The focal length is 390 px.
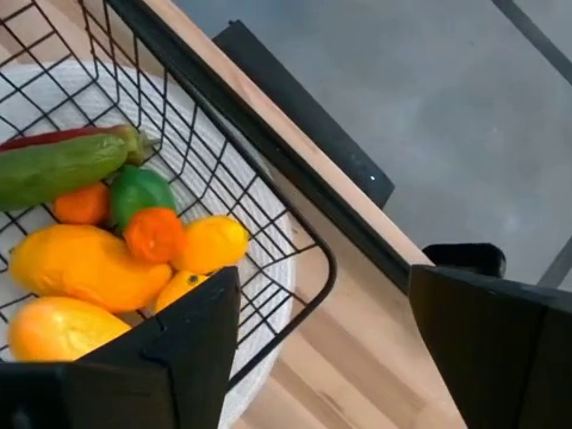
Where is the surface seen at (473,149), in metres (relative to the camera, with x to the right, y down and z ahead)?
(0.664, -0.230, 1.352)

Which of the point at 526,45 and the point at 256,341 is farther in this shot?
the point at 526,45

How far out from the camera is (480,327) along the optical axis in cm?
7.2

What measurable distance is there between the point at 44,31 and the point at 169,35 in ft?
0.37

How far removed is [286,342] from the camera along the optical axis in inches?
13.90

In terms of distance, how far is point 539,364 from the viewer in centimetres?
5.8

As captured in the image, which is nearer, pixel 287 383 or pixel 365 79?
pixel 287 383

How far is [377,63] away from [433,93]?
225 mm

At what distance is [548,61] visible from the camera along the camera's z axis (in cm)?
144.7

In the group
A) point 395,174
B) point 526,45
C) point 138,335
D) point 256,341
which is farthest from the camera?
point 526,45

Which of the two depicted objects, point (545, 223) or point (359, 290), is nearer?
point (359, 290)

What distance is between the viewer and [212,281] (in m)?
0.09

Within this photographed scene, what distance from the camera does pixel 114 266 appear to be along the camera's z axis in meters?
0.28

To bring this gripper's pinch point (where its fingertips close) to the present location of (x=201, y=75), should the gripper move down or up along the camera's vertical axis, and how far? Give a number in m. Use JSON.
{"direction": "up", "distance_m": 0.146}

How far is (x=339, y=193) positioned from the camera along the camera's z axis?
366 mm

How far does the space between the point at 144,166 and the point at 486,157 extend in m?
1.32

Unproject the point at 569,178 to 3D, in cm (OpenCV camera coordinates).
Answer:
(105.2, -13.5, 140.9)

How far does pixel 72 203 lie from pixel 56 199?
0.01m

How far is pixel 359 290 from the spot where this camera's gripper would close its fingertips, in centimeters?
27.2

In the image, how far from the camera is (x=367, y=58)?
1315 millimetres

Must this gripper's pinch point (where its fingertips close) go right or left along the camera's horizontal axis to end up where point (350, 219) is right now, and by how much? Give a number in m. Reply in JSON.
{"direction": "right", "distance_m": 0.049}

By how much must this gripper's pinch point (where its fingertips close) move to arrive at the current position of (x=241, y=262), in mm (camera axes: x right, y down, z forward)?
(-52, 25, 243)

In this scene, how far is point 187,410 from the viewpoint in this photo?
0.212ft

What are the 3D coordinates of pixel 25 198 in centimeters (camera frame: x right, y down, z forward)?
(-19.3, -1.2, 28.6)

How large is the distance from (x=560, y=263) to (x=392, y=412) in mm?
1346

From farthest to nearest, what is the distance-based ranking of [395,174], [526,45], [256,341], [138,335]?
[526,45], [395,174], [256,341], [138,335]

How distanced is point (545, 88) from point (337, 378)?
155.2 centimetres
